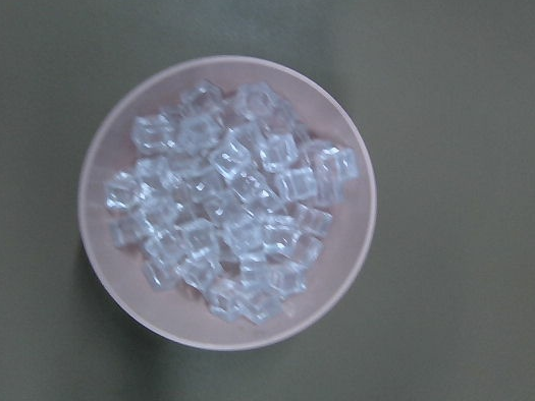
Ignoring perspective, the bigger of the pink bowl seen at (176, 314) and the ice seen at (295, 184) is the pink bowl.
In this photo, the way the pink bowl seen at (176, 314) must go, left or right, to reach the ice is right.
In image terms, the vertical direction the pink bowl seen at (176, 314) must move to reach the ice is up.
